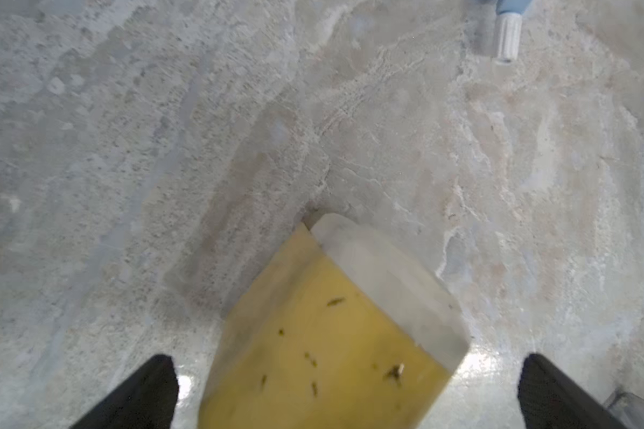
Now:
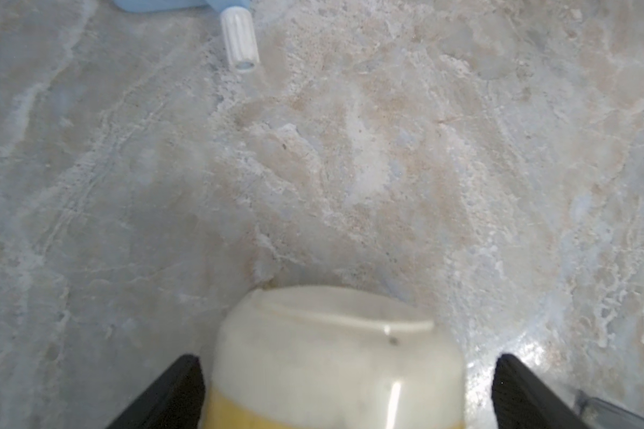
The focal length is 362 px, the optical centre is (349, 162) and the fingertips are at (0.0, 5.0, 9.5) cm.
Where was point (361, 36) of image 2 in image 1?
[570, 65]
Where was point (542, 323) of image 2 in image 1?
[614, 331]
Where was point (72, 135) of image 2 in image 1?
[357, 56]
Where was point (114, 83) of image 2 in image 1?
[394, 28]
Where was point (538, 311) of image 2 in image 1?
[615, 321]
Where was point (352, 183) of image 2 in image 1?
[528, 176]
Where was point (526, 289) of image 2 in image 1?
[613, 303]
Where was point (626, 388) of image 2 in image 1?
out of view
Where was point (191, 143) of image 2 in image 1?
[432, 97]
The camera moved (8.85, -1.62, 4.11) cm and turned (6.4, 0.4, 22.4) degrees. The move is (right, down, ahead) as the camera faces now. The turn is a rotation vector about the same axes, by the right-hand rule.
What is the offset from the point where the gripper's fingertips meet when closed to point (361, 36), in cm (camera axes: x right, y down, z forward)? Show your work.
Match in image 1: (570, 65)
Lens distortion: small
Corrected for the turn = (570, 65) rotated by (-6.4, -0.4, -22.4) degrees = (515, 34)
Disparity in x = 515 − 361 = 154 px
Pixels from centre = 515 − 349 = 166 px
Depth = (focal length × move right − pixels from centre × move ahead) ÷ disparity = (362 × 8.85 − 166 × 4.11) ÷ 154 = (3203.7 − 682.26) ÷ 154 = 2521.44 ÷ 154 = 16.4 cm
Right of the camera ≈ 0.5 cm
Down from the camera ≈ -5.3 cm
From the fingertips = (right, down, depth) − fingertips = (0.5, -5.3, 16.4) − (0.0, 5.0, 9.5) = (0.5, -10.3, 6.9) cm
Between the fingers? no
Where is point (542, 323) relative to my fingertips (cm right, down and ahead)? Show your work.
Match in image 1: (614, 331)
Lens distortion: small
Corrected for the turn = (614, 331) rotated by (-6.4, -0.4, -22.4) degrees = (675, 260)
Disparity in x = 675 − 542 = 133 px
Pixels from centre = 675 − 349 = 326 px
Depth = (focal length × move right − pixels from centre × move ahead) ÷ disparity = (362 × 8.85 − 326 × 4.11) ÷ 133 = (3203.7 − 1339.86) ÷ 133 = 1863.84 ÷ 133 = 14.0 cm
Right of the camera ≈ 7.5 cm
Down from the camera ≈ 5.8 cm
From the fingertips = (right, down, depth) − fingertips = (7.5, 5.8, 14.0) − (0.0, 5.0, 9.5) = (7.5, 0.8, 4.5) cm
Between the fingers? no
